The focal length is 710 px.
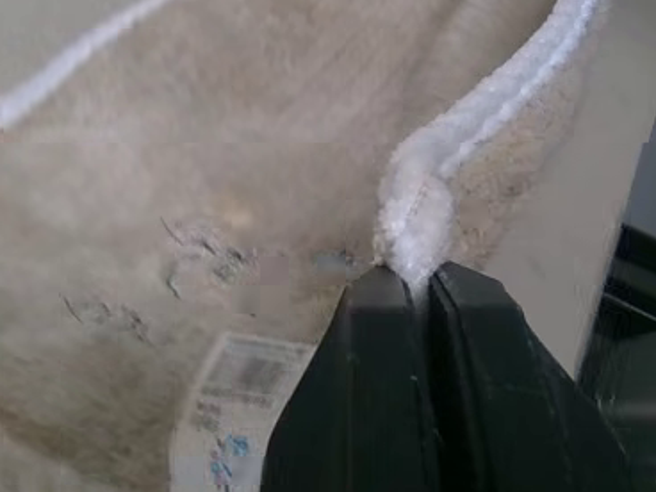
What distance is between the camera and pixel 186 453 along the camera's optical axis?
0.11m

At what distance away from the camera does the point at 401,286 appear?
87 millimetres

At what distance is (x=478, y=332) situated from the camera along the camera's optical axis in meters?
0.08

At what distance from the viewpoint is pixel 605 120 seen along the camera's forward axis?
0.28 meters

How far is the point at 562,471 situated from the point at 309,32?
216 millimetres

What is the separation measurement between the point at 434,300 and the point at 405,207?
0.02 metres

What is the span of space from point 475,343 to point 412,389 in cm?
1.0

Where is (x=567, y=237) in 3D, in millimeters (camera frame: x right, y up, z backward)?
(80, 3, -232)

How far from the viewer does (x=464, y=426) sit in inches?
2.62

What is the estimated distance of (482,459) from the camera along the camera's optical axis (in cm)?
6.2

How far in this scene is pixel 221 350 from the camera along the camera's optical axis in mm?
135

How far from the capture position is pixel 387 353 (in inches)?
2.83

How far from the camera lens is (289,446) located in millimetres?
66

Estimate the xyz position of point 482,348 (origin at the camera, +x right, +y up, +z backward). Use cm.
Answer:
(1.6, -1.1, -7.3)

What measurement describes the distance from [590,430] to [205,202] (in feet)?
0.47

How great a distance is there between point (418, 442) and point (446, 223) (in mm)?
44

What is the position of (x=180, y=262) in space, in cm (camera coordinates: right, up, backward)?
(-3.6, -0.4, -17.3)
